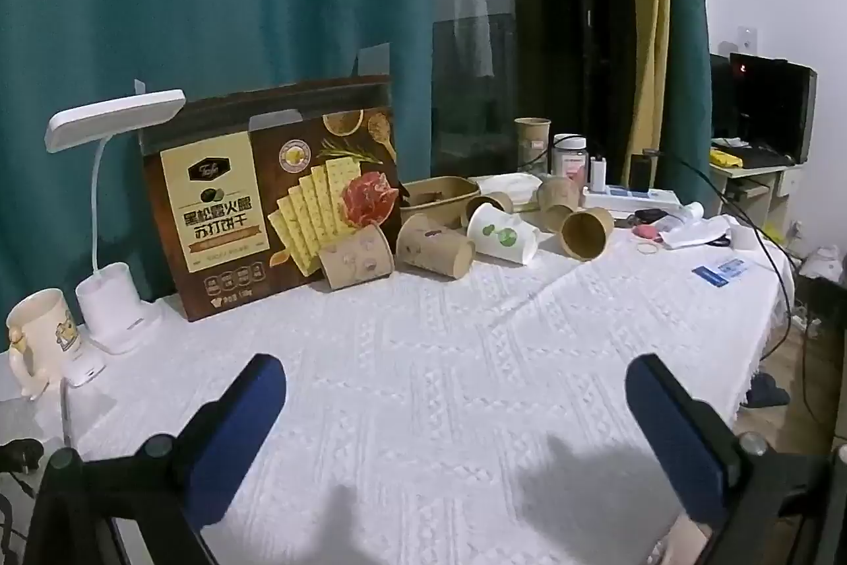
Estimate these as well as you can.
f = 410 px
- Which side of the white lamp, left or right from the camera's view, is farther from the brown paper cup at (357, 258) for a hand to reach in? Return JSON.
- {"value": "left"}
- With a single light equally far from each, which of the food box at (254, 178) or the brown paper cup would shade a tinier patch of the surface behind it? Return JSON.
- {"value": "the brown paper cup"}
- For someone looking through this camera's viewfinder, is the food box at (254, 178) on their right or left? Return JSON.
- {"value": "left"}
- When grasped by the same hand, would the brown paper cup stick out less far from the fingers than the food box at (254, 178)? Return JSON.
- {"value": "yes"}
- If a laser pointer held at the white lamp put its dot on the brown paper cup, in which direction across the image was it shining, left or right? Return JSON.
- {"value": "right"}
